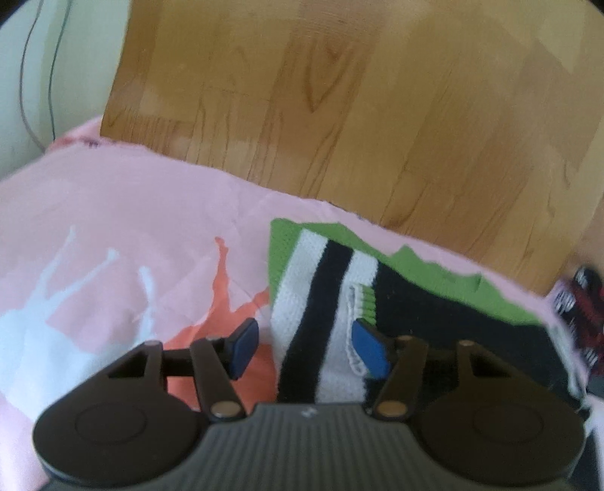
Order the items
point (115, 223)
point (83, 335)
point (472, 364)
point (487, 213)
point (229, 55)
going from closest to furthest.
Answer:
point (472, 364) < point (83, 335) < point (115, 223) < point (229, 55) < point (487, 213)

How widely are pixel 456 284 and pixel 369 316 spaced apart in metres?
0.149

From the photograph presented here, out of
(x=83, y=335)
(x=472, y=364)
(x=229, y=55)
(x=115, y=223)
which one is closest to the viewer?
(x=472, y=364)

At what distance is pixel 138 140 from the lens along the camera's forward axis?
0.292 meters

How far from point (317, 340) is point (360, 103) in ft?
0.830

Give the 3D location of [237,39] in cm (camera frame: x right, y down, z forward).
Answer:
(-8.2, -24.8, 23.3)

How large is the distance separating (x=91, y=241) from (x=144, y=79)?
236 mm

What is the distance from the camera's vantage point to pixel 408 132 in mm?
282

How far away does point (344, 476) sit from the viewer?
0.132 feet

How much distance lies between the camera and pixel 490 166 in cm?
28.5

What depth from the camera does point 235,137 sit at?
30.0cm

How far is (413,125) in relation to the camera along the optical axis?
0.277 m

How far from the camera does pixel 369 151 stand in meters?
0.301

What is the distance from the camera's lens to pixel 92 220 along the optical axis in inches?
6.88

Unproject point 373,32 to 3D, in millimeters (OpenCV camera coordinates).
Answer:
(68, -248, 225)

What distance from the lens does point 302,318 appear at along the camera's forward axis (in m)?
0.162

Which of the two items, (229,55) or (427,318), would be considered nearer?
(427,318)

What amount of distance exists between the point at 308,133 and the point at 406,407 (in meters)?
0.298

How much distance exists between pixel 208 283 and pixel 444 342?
0.166 m

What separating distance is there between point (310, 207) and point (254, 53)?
193mm

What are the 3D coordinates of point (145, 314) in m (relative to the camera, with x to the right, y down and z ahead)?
(-0.096, 0.031, 0.140)

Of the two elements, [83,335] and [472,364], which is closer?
[472,364]

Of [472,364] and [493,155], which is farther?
[493,155]
